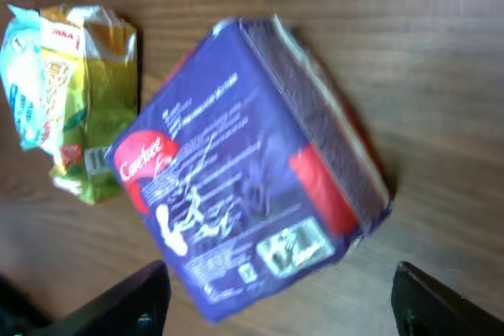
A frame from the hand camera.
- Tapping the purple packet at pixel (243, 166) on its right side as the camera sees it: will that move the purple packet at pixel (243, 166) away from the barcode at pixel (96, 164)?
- No
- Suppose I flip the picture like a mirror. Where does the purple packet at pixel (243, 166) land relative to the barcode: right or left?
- Left
